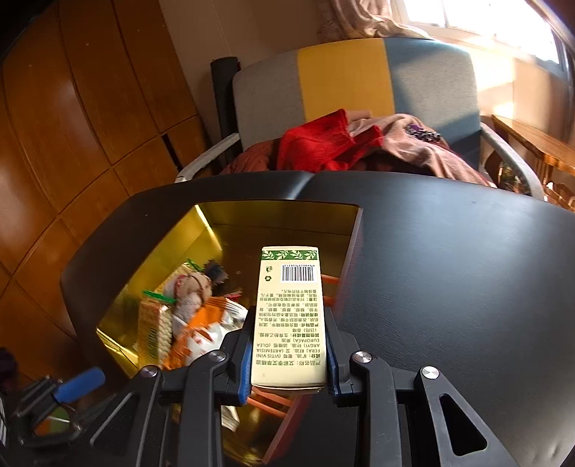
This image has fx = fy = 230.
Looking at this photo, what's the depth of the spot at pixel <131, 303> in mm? 263 millimetres
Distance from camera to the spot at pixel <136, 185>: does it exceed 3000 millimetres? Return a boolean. false
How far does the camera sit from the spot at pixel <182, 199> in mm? 581 millimetres
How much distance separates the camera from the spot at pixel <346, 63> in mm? 713 millimetres
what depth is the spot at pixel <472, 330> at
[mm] 157 millimetres
